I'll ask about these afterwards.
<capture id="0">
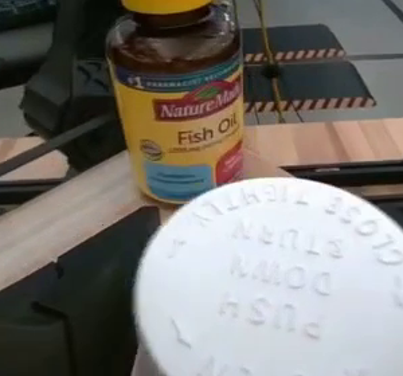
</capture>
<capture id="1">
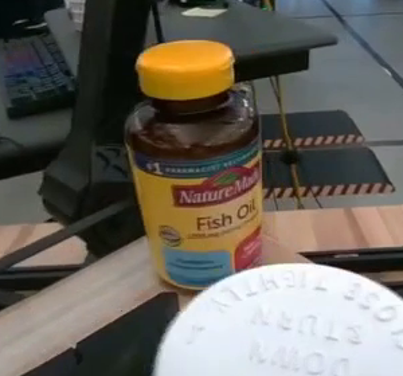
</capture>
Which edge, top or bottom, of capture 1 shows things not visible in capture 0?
top
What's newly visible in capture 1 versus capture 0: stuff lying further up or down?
up
